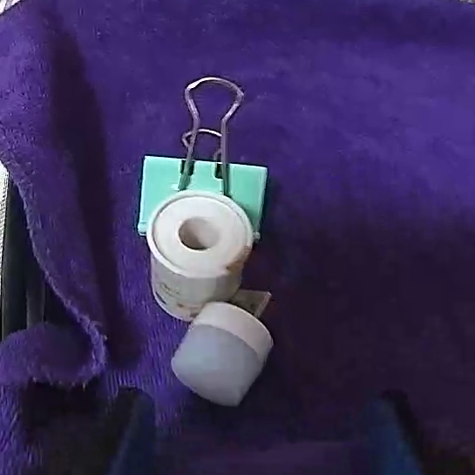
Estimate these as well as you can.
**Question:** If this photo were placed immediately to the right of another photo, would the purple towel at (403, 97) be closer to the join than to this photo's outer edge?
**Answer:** no

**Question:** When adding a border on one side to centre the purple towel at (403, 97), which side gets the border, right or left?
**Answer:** right

